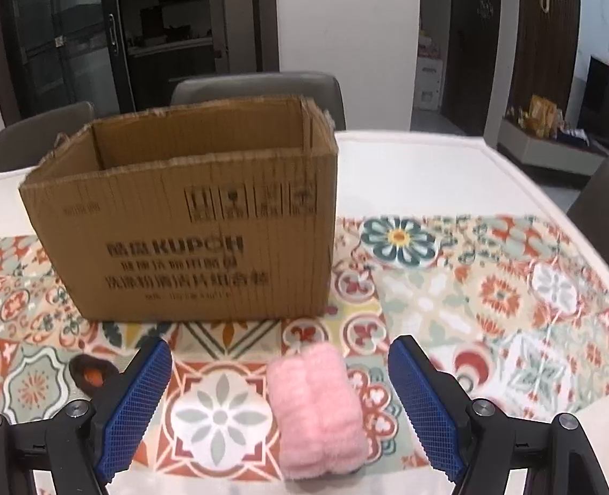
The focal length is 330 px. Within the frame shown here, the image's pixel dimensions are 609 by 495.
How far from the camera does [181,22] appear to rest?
2.788 m

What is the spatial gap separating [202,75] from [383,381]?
3.438m

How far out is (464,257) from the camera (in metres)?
0.352

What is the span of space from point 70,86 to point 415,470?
1943 mm

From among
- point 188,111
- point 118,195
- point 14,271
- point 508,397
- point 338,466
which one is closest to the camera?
point 338,466

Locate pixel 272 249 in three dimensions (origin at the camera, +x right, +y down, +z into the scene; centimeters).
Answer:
(-2.2, 0.2, 22.8)

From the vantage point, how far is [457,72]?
2765mm

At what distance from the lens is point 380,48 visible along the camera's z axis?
1191mm

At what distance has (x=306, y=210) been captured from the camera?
0.211m

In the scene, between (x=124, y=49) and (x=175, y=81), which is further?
(x=175, y=81)

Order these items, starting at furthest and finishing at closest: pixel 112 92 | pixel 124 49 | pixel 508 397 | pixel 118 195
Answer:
pixel 112 92 > pixel 124 49 > pixel 508 397 > pixel 118 195

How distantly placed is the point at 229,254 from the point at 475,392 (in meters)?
0.224

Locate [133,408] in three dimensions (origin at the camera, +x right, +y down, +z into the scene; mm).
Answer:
(-47, 45, 76)

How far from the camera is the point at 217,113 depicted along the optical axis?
300 mm

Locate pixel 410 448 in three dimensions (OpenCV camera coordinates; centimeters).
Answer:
(7.8, 14.1, 19.5)

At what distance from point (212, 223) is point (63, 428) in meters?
0.164

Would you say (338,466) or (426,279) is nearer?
(338,466)

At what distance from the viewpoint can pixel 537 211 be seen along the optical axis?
17.07 inches

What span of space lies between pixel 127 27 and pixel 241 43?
2627mm

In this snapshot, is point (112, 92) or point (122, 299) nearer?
point (122, 299)

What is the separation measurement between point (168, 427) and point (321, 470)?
0.118 meters

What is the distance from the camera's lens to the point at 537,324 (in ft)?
0.895

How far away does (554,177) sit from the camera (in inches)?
79.43
